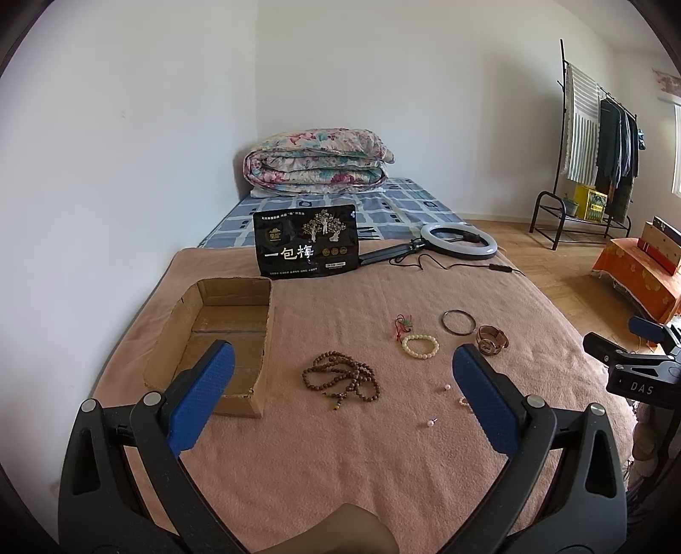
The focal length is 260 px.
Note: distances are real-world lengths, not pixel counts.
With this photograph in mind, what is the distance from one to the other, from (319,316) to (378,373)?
6.49 inches

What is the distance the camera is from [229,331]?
430 mm

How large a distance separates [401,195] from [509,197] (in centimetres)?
124.6

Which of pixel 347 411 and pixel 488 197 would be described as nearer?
pixel 347 411

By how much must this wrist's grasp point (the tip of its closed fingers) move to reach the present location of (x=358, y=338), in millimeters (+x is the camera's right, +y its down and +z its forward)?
(29, 83, 305)

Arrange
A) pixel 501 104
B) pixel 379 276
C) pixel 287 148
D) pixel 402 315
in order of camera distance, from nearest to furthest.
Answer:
pixel 402 315 < pixel 379 276 < pixel 287 148 < pixel 501 104

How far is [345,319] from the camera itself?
18.82 inches

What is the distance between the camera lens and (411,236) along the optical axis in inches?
32.74

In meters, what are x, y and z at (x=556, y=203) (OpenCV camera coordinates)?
(1.865, -0.563, 1.656)

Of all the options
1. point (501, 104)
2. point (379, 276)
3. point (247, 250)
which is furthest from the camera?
point (501, 104)

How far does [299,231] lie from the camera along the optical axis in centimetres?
58.2

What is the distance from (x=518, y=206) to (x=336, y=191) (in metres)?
1.679

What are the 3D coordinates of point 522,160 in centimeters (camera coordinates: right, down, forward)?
(150.2, -90.0, 166.2)

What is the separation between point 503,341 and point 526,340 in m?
0.068

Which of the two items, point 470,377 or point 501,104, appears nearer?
point 470,377

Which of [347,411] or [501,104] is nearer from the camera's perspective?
[347,411]

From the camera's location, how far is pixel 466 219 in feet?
6.309

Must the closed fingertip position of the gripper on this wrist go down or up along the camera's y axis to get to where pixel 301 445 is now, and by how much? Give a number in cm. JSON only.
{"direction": "down", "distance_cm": 18.4}

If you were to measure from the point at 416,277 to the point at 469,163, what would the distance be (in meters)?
1.572

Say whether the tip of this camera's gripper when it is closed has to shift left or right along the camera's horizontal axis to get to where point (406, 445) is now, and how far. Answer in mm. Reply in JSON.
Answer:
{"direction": "right", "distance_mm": 81}

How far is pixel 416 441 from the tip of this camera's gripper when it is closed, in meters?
0.247

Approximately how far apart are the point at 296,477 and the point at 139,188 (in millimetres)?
664

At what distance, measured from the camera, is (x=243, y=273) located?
0.609 metres

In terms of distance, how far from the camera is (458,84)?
1396 mm

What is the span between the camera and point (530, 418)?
2.21 inches

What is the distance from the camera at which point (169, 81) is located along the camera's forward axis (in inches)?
19.22

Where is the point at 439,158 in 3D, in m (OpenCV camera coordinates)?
(0.707, -0.788, 1.679)
